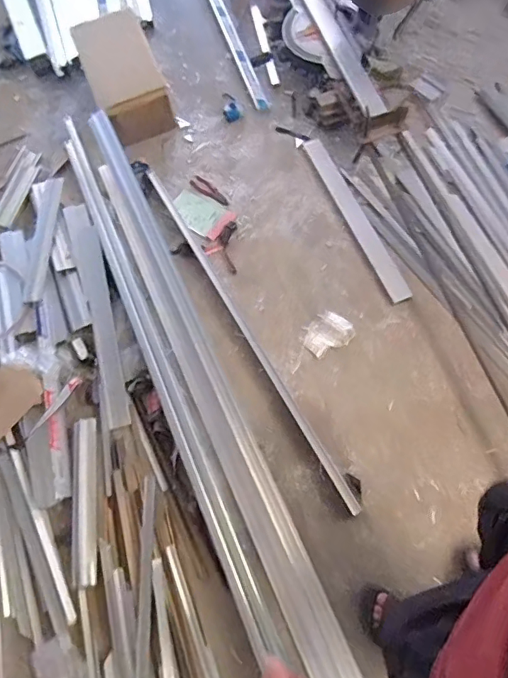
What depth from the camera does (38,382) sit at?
144.3 centimetres

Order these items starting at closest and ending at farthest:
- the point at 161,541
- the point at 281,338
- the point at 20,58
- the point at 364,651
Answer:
the point at 364,651, the point at 161,541, the point at 281,338, the point at 20,58

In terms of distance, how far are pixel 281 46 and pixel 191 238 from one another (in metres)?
0.859

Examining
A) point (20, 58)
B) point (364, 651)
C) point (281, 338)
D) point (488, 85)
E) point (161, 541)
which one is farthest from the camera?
point (20, 58)

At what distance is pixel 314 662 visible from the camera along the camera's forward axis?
1126mm

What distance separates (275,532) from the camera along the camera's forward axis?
1.239 m

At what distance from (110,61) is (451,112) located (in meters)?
1.211

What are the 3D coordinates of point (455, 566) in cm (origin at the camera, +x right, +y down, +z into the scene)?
(47.9, 54.0, 117.7)

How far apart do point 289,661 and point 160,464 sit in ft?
1.822

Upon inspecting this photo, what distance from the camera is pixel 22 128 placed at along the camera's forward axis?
1.912 metres

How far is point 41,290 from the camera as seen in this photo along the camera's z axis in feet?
5.131

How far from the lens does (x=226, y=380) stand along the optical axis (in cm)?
139.3

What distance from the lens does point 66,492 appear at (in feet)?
4.345

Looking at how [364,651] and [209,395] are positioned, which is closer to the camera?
[364,651]

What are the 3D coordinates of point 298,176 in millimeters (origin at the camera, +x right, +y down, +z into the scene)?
(153, -552, 1683)

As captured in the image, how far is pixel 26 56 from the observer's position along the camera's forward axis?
2001 mm

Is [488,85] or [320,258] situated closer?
[320,258]

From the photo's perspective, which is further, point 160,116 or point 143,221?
point 160,116

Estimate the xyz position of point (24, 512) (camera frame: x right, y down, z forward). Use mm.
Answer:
(-607, 461, 1312)

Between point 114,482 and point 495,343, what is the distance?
1.114 m

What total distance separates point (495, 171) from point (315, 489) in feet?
3.819

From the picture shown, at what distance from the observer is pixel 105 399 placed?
1.418 meters

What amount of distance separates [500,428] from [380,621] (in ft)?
1.871
